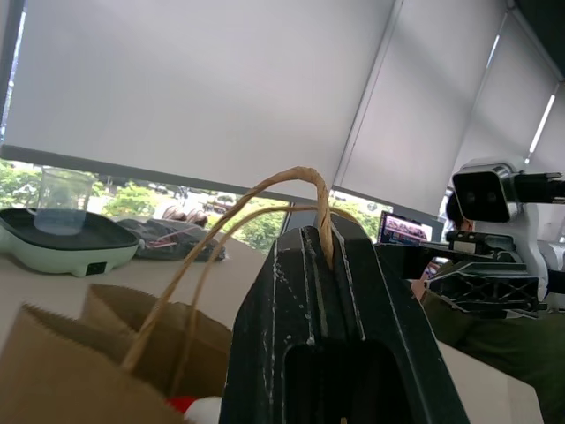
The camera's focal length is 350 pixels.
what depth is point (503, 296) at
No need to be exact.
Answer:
8 inches.
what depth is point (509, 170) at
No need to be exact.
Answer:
10 inches.
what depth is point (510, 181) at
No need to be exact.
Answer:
9 inches.
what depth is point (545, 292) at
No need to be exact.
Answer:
8 inches.
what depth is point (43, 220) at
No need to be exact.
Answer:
22 inches.
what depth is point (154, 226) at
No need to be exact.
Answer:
27 inches.
